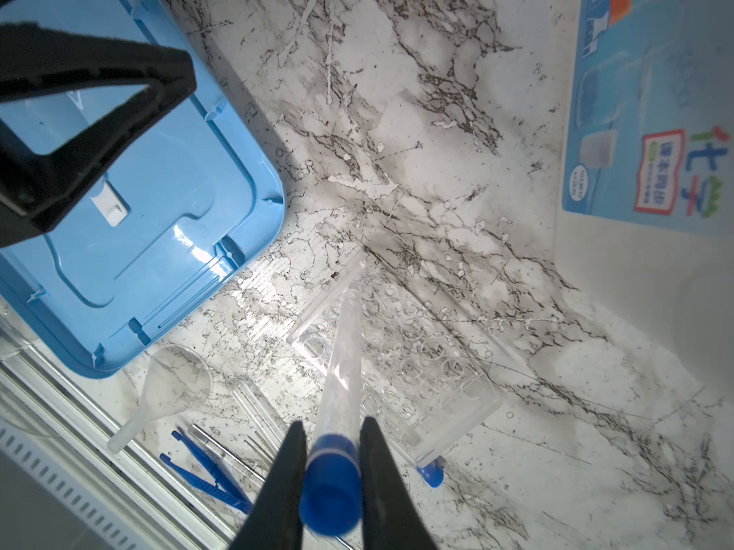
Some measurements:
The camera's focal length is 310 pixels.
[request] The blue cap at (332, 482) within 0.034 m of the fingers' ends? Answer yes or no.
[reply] yes
